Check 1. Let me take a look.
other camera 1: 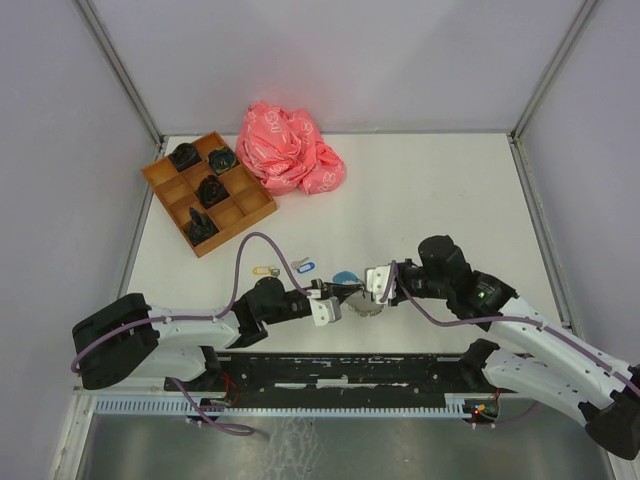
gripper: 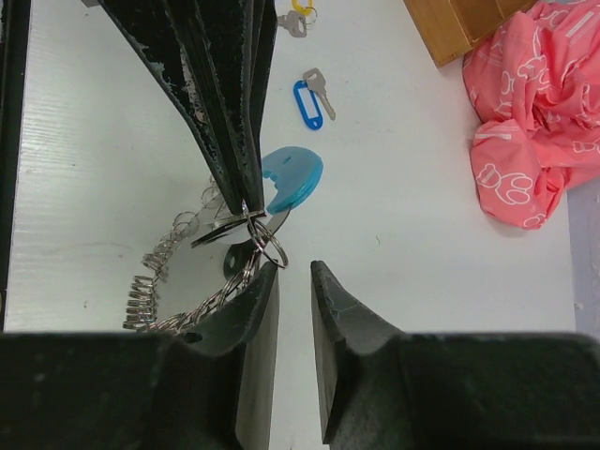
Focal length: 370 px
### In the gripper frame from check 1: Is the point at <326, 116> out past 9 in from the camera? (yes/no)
yes

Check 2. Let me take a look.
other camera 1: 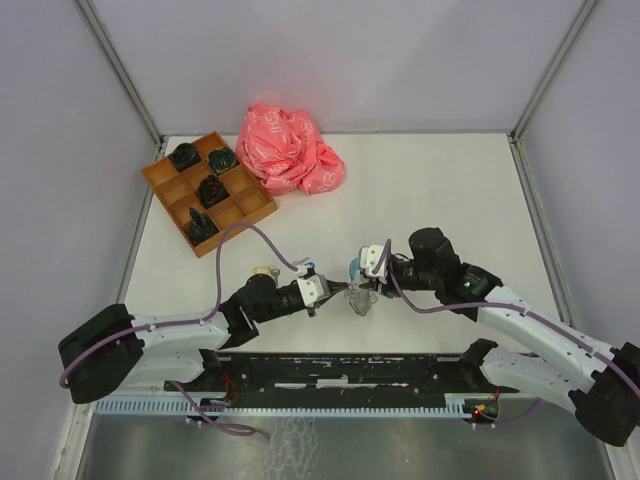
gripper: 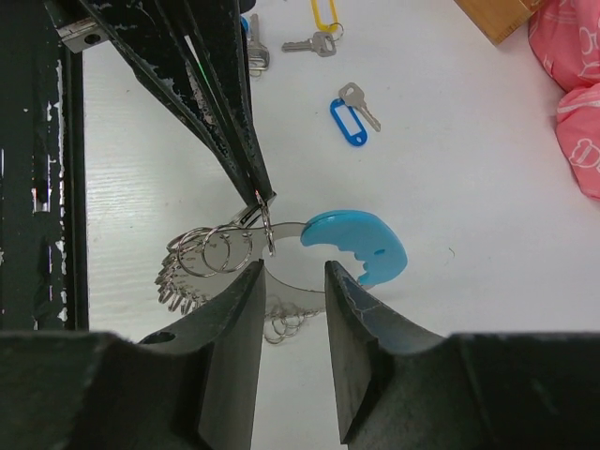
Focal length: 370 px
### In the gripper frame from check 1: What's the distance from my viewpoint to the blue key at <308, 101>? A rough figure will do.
14 in

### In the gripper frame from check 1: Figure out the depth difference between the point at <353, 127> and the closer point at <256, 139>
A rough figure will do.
10 in

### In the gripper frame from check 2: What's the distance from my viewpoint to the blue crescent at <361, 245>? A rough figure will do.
7 in

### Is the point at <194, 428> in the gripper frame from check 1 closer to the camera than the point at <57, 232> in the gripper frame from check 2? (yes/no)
yes

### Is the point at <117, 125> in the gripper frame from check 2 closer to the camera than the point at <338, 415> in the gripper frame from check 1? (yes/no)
no

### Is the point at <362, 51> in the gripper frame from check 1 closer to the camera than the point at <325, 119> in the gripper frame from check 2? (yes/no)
no

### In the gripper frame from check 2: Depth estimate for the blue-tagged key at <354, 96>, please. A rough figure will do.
13 in

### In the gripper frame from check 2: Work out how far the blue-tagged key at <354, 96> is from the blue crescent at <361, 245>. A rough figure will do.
8 in

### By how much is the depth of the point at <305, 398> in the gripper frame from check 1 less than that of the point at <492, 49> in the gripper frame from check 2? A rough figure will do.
3 in

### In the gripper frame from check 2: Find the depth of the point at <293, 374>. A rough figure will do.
11 in

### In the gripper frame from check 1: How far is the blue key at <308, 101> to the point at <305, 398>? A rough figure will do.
11 in

